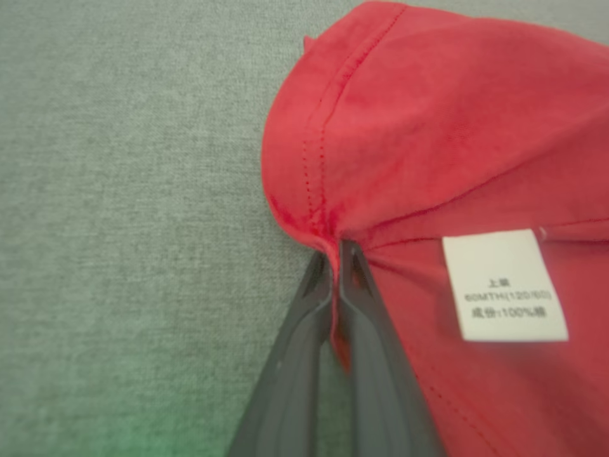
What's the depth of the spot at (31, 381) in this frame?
About 3.1 in.
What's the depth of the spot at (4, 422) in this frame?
About 3.0 in.
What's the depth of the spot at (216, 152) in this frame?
About 4.2 in.
